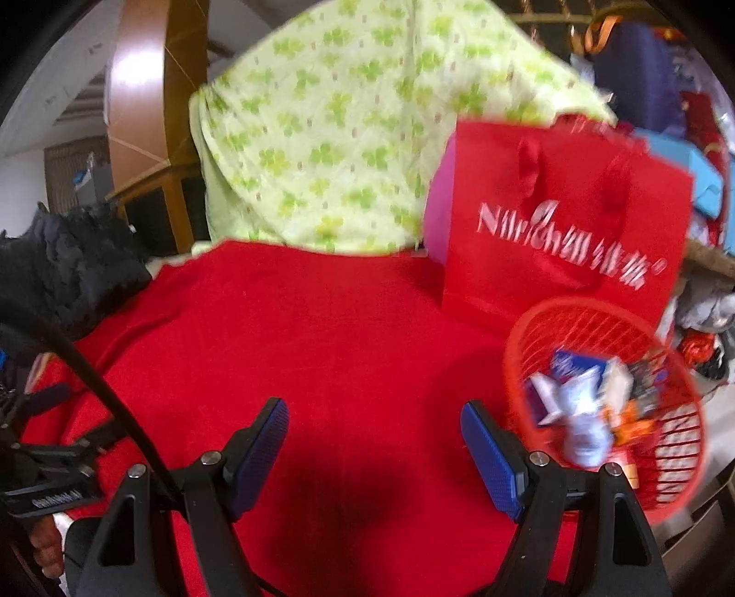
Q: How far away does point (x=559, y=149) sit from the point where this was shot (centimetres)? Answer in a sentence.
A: Point (x=559, y=149) is at a depth of 24.0 centimetres.
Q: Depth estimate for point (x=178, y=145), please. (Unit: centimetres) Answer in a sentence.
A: The estimated depth of point (x=178, y=145) from the camera is 74.8 centimetres.
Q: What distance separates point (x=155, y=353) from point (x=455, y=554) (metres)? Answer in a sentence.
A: As the crow flies, point (x=155, y=353) to point (x=455, y=554) is 0.610 metres.
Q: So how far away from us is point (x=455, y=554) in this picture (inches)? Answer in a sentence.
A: Looking through the camera, point (x=455, y=554) is about 7.1 inches away.
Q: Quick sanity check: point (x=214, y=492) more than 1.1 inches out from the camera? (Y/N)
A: Y
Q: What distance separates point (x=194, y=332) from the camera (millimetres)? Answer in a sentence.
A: From where the picture was taken, point (x=194, y=332) is about 512 millimetres away.
